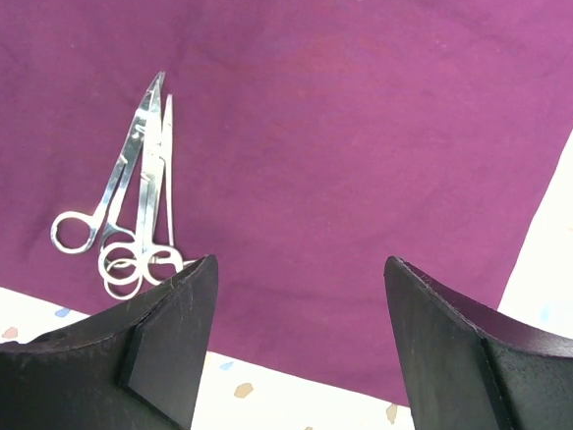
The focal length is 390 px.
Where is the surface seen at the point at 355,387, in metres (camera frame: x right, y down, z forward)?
(0.055, 0.138, 0.303)

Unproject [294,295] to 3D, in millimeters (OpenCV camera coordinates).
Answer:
(6, 61, 288)

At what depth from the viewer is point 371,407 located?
0.31 metres

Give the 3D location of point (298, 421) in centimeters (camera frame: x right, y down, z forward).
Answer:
(0.9, 16.4, 30.1)

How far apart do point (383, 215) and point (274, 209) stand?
0.274 ft

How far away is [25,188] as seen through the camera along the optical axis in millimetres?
254

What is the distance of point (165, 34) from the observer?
0.843 ft

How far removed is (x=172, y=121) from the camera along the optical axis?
0.865 ft

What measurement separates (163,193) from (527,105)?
0.949 ft

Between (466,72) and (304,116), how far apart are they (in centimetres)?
13.2

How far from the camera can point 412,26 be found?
11.04 inches

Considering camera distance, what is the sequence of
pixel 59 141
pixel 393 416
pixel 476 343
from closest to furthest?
pixel 476 343 < pixel 59 141 < pixel 393 416

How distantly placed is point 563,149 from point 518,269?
10.7cm

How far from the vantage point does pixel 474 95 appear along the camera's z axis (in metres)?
0.29

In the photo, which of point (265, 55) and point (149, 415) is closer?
point (149, 415)

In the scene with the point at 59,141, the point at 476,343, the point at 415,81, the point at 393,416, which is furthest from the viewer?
the point at 393,416

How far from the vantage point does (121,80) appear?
25.6cm

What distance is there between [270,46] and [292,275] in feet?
0.53

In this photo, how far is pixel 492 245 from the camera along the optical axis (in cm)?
31.0

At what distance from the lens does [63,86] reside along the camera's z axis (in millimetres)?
251

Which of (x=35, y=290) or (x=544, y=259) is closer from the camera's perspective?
(x=35, y=290)

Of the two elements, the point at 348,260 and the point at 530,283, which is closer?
the point at 348,260
